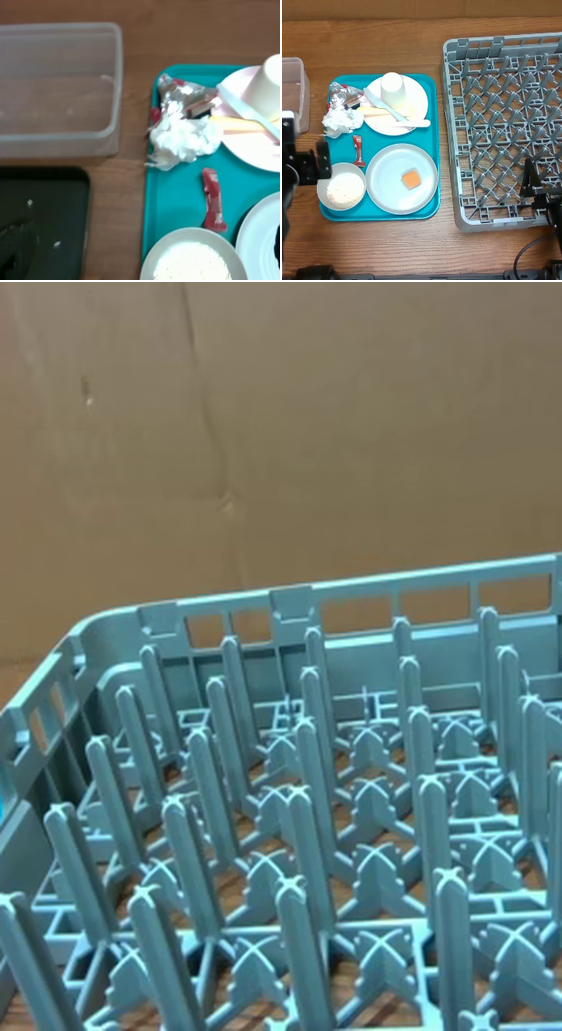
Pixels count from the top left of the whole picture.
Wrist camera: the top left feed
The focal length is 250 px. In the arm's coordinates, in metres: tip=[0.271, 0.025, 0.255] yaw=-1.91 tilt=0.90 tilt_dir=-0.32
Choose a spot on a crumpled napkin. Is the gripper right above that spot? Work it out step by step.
Crumpled napkin: pixel (183, 140)
Spot straight below the gripper: (158, 251)
Gap right in the image ≈ 0.031 m
Gap up in the image ≈ 0.132 m
Image right, in the arm's axes = (cos(yaw), sin(yaw)) = (cos(-1.91), sin(-1.91)) = (-0.333, -0.943)
Image up, in the arm's axes = (-sin(yaw), cos(yaw)) = (0.943, -0.333)
Move = gap right × image right + gap up × image up = 0.031 × (-0.333, -0.943) + 0.132 × (0.943, -0.333) = (0.114, -0.073) m
Target = tip + move = (0.271, 0.025) + (0.114, -0.073) = (0.385, -0.048) m
Distance to move = √(0.114² + (-0.073)²) = 0.135 m
Lined up (within 0.02 m)? 0.135 ≥ 0.02, so no
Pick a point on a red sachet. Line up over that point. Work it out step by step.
Red sachet: pixel (211, 199)
Spot straight below the gripper: (158, 251)
Gap right in the image ≈ 0.071 m
Gap up in the image ≈ 0.065 m
Image right, in the arm's axes = (cos(yaw), sin(yaw)) = (cos(-1.91), sin(-1.91)) = (-0.333, -0.943)
Image up, in the arm's axes = (-sin(yaw), cos(yaw)) = (0.943, -0.333)
Move = gap right × image right + gap up × image up = 0.071 × (-0.333, -0.943) + 0.065 × (0.943, -0.333) = (0.038, -0.089) m
Target = tip + move = (0.271, 0.025) + (0.038, -0.089) = (0.309, -0.064) m
Distance to move = √(0.038² + (-0.089)²) = 0.097 m
Lined up already (within 0.02 m)? 0.097 ≥ 0.02, so no
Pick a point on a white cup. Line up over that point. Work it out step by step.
White cup: pixel (279, 80)
Spot straight below the gripper: (158, 251)
Gap right in the image ≈ 0.158 m
Gap up in the image ≈ 0.206 m
Image right, in the arm's axes = (cos(yaw), sin(yaw)) = (cos(-1.91), sin(-1.91)) = (-0.333, -0.943)
Image up, in the arm's axes = (-sin(yaw), cos(yaw)) = (0.943, -0.333)
Move = gap right × image right + gap up × image up = 0.158 × (-0.333, -0.943) + 0.206 × (0.943, -0.333) = (0.142, -0.218) m
Target = tip + move = (0.271, 0.025) + (0.142, -0.218) = (0.413, -0.193) m
Distance to move = √(0.142² + (-0.218)²) = 0.260 m
Lined up already (within 0.02 m)? 0.260 ≥ 0.02, so no
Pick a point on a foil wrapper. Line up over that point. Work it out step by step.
Foil wrapper: pixel (179, 96)
Spot straight below the gripper: (158, 251)
Gap right in the image ≈ 0.030 m
Gap up in the image ≈ 0.224 m
Image right, in the arm's axes = (cos(yaw), sin(yaw)) = (cos(-1.91), sin(-1.91)) = (-0.333, -0.943)
Image up, in the arm's axes = (-sin(yaw), cos(yaw)) = (0.943, -0.333)
Move = gap right × image right + gap up × image up = 0.030 × (-0.333, -0.943) + 0.224 × (0.943, -0.333) = (0.201, -0.103) m
Target = tip + move = (0.271, 0.025) + (0.201, -0.103) = (0.472, -0.078) m
Distance to move = √(0.201² + (-0.103)²) = 0.226 m
Lined up already (within 0.02 m)? 0.226 ≥ 0.02, so no
